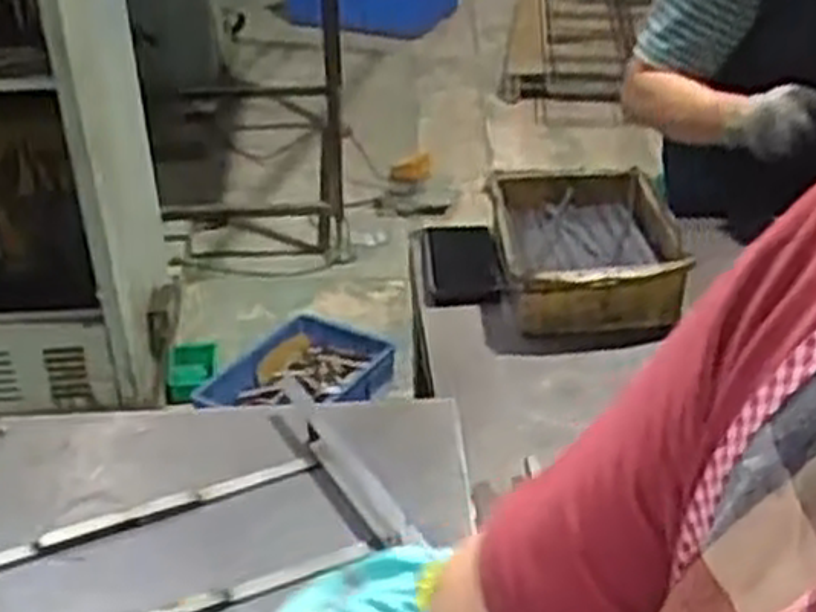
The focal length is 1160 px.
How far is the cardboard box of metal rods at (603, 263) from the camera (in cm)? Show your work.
Edges: (499, 259), (694, 259)
Real size ≈ 21.0 cm
Apparent size = 694 - 499 = 195 px
Distance = focal length * real size / apparent size = 1160 * 21.0 / 195 = 124.9 cm
